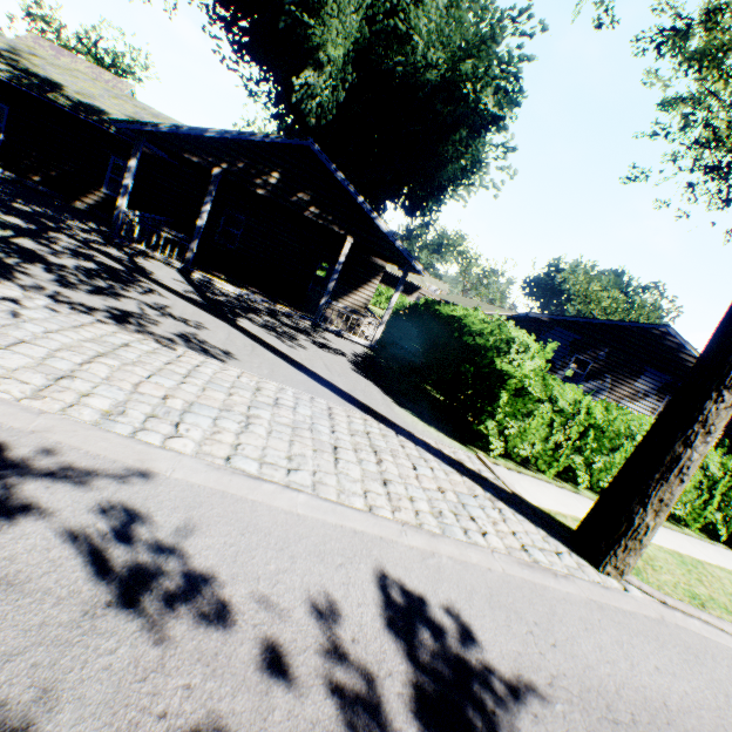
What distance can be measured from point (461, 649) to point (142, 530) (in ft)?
9.44

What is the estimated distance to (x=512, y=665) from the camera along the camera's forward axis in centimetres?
334

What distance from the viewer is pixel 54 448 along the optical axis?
340cm

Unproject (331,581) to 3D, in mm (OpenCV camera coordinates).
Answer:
(-308, 1927, 3361)

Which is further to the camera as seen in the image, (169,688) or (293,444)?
(293,444)

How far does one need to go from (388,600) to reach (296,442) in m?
2.45

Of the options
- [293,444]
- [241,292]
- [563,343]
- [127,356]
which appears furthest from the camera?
[563,343]

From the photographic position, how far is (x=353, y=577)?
3.51 metres

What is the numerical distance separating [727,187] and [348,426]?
22.3m

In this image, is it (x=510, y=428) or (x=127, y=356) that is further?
(x=510, y=428)

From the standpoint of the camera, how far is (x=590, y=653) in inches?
155

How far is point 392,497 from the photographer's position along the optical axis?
5.12 m

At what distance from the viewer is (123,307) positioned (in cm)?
754

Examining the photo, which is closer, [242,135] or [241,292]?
[242,135]

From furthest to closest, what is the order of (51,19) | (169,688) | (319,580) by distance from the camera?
(51,19) → (319,580) → (169,688)

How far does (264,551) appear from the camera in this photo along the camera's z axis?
11.0 ft

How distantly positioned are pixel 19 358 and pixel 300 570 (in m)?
4.08

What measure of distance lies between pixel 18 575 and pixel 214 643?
4.21 ft

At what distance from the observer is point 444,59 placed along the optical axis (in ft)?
62.1

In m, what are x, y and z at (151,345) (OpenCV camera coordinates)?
(-3.64, -0.34, 6.40)

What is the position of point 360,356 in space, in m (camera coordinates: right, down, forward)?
(-0.18, -0.34, 13.24)

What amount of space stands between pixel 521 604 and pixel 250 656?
3.10 m

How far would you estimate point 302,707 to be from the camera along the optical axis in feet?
7.69
